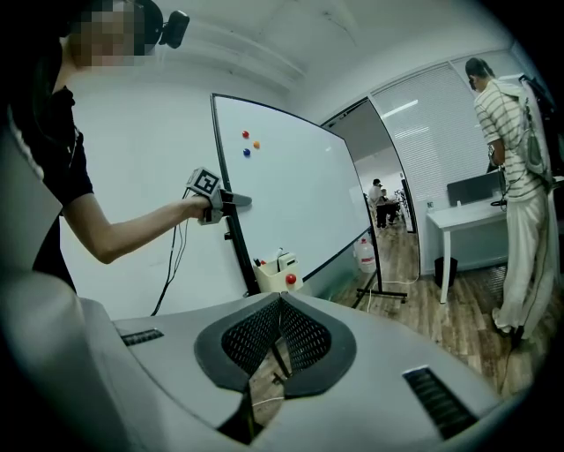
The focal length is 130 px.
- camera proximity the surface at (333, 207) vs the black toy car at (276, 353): No black toy car in this image
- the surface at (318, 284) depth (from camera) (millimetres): 1457
